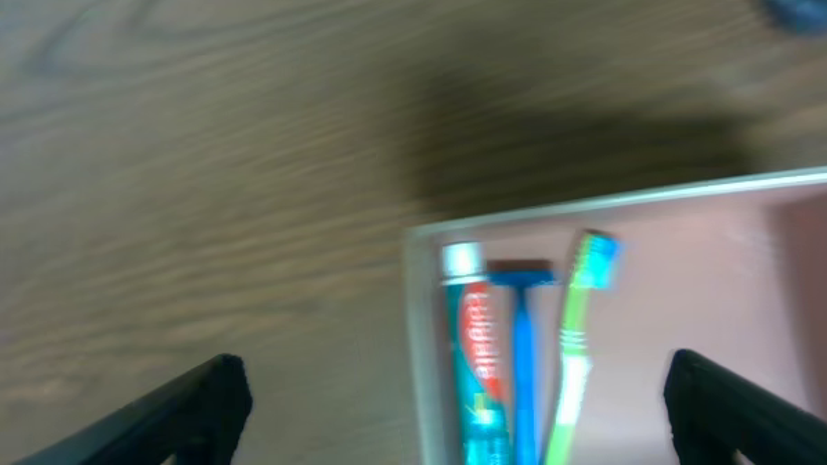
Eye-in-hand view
Operator: lateral offset of the toothpaste located at (484,438) from the gripper fingers in mm? Answer in JSON. Count right as positive.
Robot: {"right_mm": 22}
Operator: Based on this wrist cam shot, is the container located at (751,277) left of where the TCP is now? Answer in JSON.
Robot: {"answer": false}
Operator: Give the along-axis distance from the fingertip plane to the toothbrush located at (598,245). Give it in mm. Answer in JSON.
Robot: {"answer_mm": 157}
